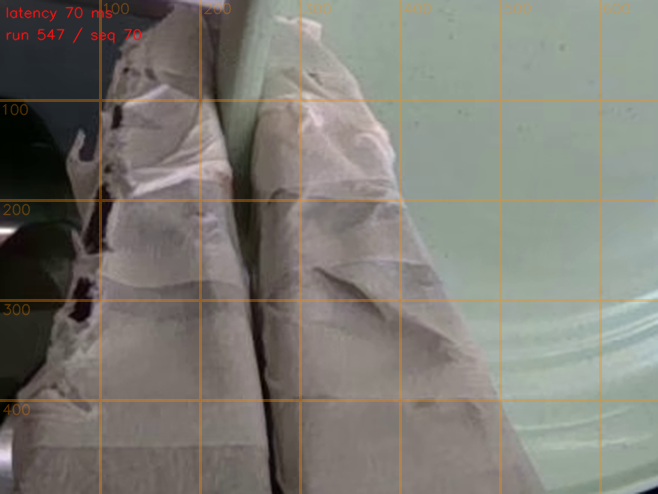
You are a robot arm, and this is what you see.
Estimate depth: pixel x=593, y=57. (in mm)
185 millimeters
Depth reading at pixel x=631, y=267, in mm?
213 millimeters
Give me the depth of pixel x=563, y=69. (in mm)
182 millimeters
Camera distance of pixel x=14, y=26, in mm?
421 millimeters
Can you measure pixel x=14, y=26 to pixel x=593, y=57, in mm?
293 millimeters
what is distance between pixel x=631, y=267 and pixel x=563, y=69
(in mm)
47 millimeters
